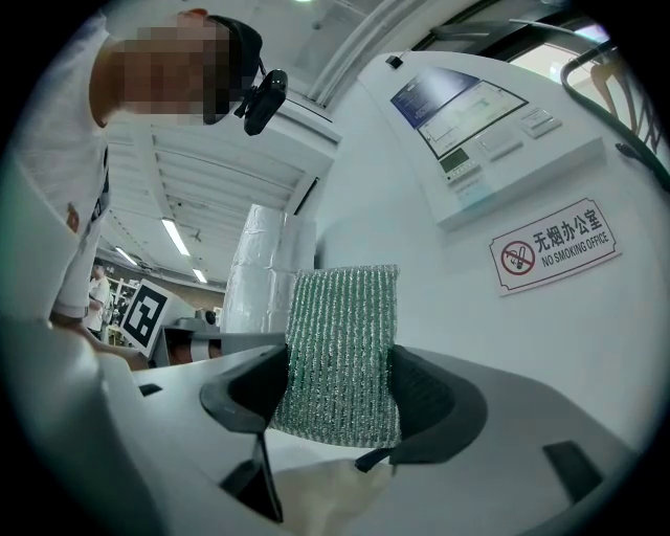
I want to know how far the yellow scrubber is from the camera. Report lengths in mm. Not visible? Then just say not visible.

not visible

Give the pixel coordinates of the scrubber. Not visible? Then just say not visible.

(341, 353)

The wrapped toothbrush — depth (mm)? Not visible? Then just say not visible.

not visible

